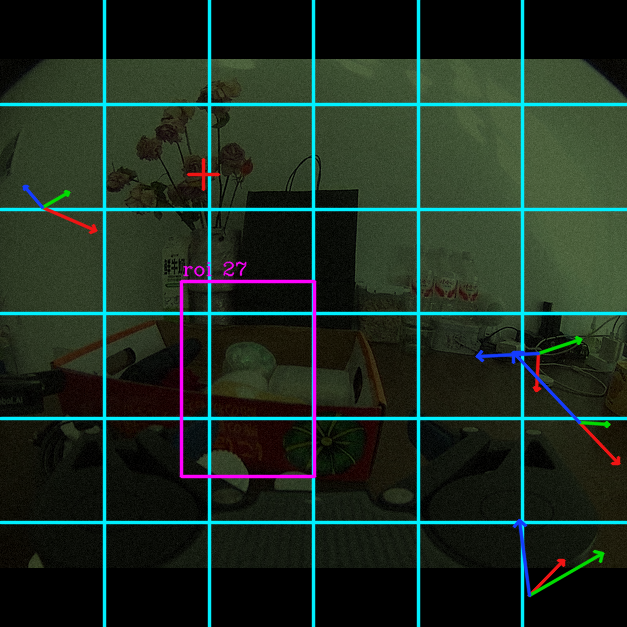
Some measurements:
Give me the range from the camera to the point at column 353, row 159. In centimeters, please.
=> 62.3 cm
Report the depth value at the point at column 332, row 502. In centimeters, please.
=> 5.4 cm
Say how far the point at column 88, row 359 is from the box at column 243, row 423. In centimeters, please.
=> 23.1 cm
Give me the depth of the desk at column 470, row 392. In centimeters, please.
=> 38.5 cm
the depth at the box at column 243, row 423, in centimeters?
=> 20.1 cm
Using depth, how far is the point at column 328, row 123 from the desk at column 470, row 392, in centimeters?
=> 70.5 cm
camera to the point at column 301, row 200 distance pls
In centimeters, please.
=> 58.0 cm
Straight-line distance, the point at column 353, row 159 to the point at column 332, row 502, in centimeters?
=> 75.6 cm
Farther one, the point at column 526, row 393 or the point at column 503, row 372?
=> the point at column 503, row 372
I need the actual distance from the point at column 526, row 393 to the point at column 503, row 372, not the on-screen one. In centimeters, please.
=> 9.5 cm
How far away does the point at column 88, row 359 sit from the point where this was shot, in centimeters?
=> 27.0 cm
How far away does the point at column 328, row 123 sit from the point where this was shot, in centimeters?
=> 60.2 cm
